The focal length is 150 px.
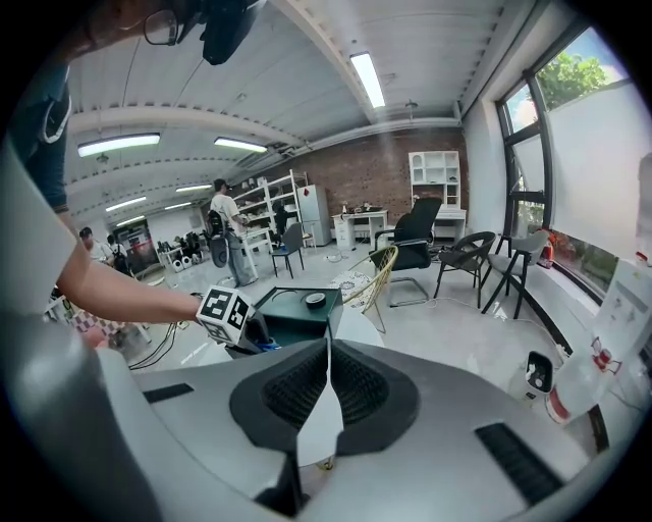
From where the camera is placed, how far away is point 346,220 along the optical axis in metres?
3.68

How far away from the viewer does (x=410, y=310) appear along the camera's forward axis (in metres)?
1.43

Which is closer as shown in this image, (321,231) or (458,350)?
(458,350)

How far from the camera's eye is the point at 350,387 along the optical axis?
7.1 centimetres

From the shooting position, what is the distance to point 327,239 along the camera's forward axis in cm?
440.0

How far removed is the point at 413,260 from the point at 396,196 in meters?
2.87

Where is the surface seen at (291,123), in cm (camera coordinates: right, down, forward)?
(-82.0, -315.7, 273.9)

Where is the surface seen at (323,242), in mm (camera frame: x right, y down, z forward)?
(-128, -581, 4193)

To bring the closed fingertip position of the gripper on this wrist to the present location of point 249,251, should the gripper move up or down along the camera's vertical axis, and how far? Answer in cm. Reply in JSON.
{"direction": "up", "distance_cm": 26.6}

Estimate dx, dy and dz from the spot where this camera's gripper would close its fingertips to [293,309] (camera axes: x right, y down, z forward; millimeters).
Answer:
(-89, 77, 312)

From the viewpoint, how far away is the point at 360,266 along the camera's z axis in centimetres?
260.5

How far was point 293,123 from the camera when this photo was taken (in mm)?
2747

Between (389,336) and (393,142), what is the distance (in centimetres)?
410.1

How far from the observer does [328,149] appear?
3684mm

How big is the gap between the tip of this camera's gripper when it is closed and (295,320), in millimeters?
300

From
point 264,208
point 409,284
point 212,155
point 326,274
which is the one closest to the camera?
point 409,284

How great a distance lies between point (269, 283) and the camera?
2.52 m

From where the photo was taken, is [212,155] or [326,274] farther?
[212,155]

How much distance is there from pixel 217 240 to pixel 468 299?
3.57 metres

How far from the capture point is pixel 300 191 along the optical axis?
151.99 inches

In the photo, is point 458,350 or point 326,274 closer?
point 458,350

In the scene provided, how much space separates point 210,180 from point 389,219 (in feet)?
22.43

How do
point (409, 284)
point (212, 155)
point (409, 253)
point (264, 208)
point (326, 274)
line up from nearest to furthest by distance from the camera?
point (409, 253), point (409, 284), point (326, 274), point (212, 155), point (264, 208)

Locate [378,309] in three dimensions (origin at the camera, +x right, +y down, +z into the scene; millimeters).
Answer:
(532, 487, 1551)

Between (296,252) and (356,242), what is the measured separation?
1.63 metres

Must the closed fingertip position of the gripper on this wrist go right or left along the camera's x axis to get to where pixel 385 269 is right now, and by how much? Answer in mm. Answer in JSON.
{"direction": "right", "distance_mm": 248}

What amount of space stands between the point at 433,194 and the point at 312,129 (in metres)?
3.37
